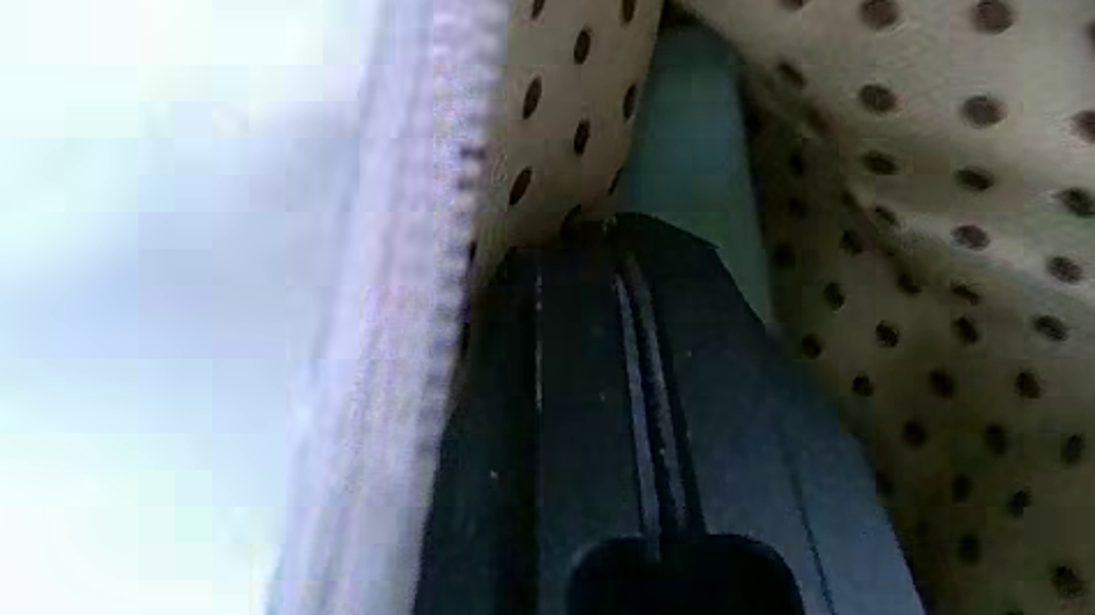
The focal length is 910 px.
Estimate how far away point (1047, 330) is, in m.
0.086
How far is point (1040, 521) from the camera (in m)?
0.086
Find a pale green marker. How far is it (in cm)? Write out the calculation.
Location: (697, 141)
Edge pixels: (618, 190), (748, 170)
Size in pixels = √((748 − 618)² + (190 − 170)²) = 132 px
Real size ≈ 1.5 cm
Depth = focal length × real size ÷ size in pixels = 910 × 1.5 ÷ 132 = 10.3 cm
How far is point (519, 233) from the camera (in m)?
0.079
